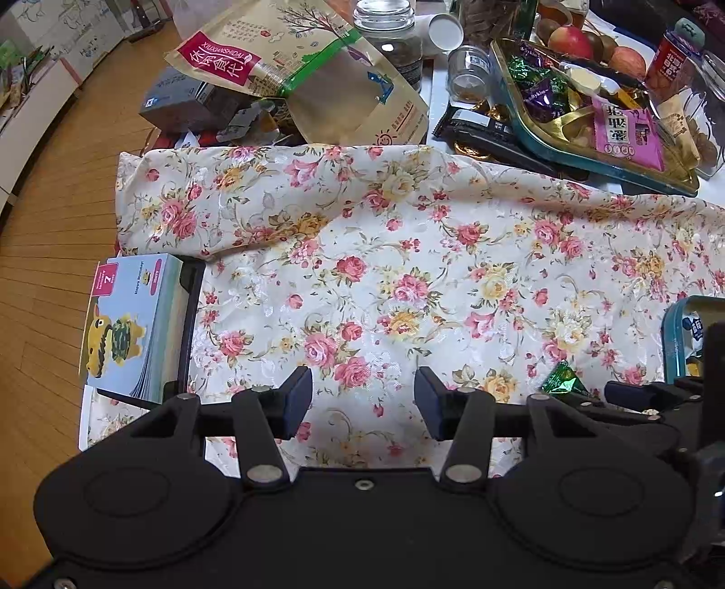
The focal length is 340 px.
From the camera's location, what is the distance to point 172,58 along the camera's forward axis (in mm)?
198

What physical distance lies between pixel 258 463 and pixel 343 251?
25.6cm

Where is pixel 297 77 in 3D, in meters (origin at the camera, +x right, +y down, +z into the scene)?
(-0.058, -0.185, 0.240)

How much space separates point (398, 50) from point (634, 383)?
0.427m

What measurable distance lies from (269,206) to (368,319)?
128 millimetres

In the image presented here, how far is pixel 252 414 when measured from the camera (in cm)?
8.3

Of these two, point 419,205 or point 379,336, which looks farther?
point 419,205

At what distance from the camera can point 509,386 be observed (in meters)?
0.256

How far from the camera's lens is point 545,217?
0.304m

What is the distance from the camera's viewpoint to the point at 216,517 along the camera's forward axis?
0.146 feet

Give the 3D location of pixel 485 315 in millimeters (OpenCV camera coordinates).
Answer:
(102, 17, 278)

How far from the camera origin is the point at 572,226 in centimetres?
30.0

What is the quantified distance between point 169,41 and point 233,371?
6.173ft

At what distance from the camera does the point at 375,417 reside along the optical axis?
0.847 feet

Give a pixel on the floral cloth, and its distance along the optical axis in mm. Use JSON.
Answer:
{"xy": [408, 253], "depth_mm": 302}

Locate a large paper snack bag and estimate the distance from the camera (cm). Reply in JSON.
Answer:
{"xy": [308, 76], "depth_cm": 24.5}

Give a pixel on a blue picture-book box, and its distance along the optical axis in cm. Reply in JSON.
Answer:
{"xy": [132, 326], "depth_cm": 25.6}

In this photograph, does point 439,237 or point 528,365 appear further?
point 439,237

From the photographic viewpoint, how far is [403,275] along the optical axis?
29.5cm

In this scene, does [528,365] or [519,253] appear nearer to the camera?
[528,365]
